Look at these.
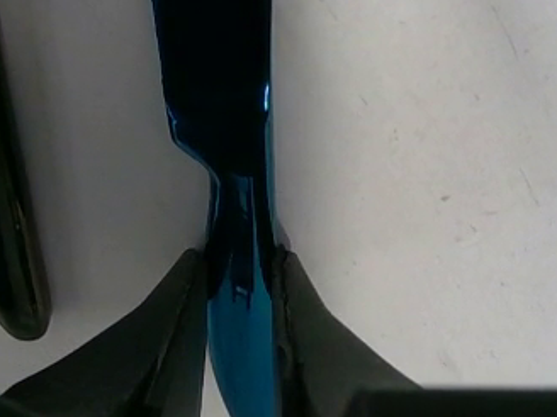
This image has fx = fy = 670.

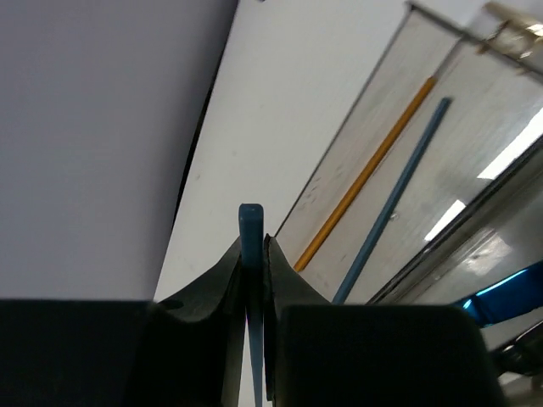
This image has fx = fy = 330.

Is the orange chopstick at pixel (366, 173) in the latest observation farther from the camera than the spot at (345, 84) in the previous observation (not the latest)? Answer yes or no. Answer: yes
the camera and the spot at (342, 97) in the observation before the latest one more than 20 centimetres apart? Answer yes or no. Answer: no
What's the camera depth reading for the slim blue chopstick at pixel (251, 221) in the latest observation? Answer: 10.3 centimetres
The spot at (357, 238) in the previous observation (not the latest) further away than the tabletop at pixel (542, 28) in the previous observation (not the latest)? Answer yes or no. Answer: yes
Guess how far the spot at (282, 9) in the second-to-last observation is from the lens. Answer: 11.3 centimetres
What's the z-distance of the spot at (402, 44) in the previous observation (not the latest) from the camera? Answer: 11.8 centimetres
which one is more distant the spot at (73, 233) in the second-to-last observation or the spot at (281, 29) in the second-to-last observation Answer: the spot at (73, 233) in the second-to-last observation
